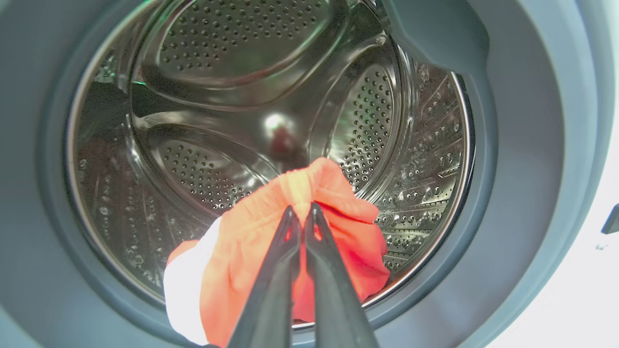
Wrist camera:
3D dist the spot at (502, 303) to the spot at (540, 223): 0.06 metres
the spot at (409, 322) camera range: 0.20 metres
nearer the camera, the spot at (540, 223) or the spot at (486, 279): The spot at (540, 223)
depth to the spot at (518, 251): 0.14 metres
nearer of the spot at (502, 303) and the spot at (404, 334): The spot at (502, 303)
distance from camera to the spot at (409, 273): 0.23 metres
